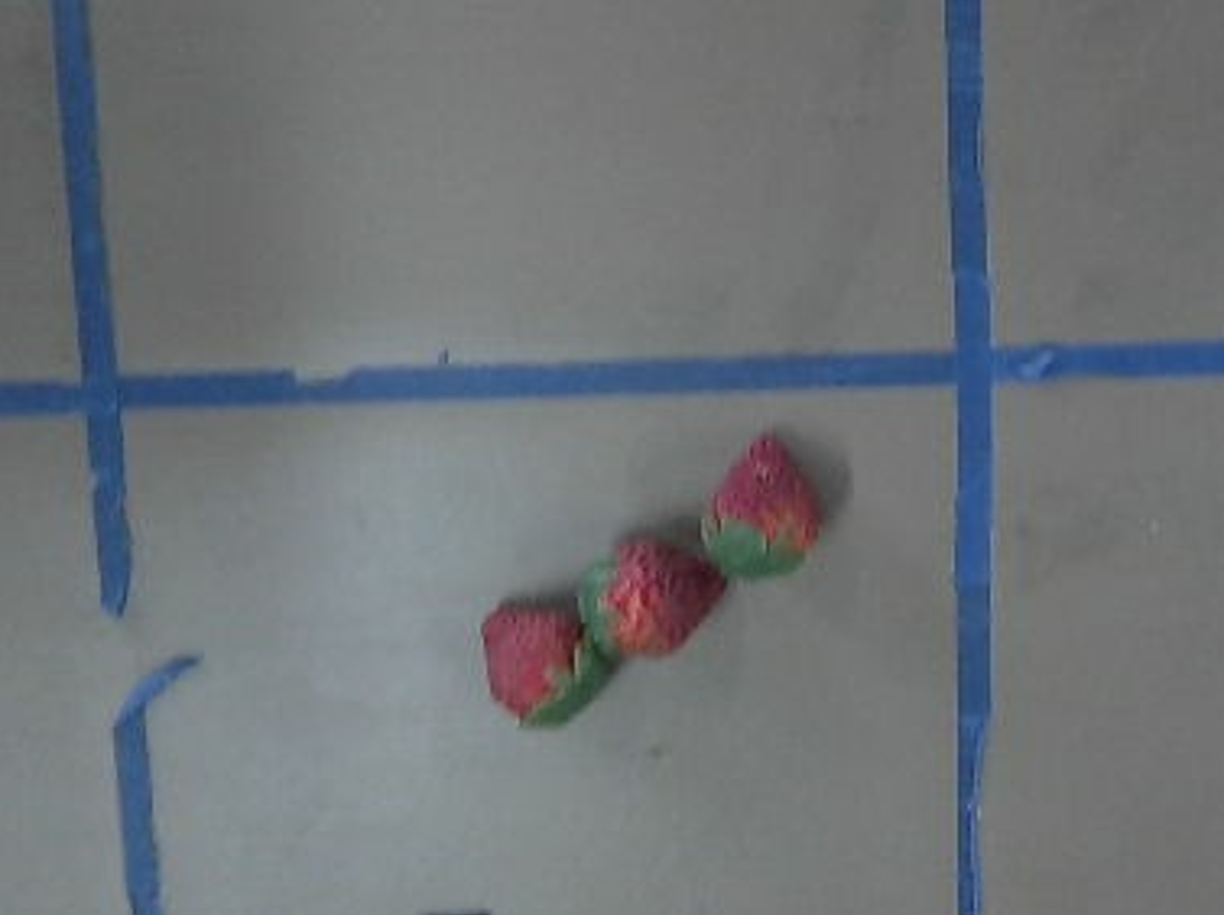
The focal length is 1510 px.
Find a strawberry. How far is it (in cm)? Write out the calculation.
Pixel: (767, 511)
Endpoints: (716, 563), (803, 476)
Size in the image = √((803 - 716)² + (563 - 476)²) = 123 px
Physical size ≈ 3.4 cm
Depth = focal length × physical size / size in the image = 1510 × 3.4 / 123 = 41.7 cm
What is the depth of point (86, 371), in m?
0.420
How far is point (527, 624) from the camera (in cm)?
41.4
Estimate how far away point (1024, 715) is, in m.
0.439
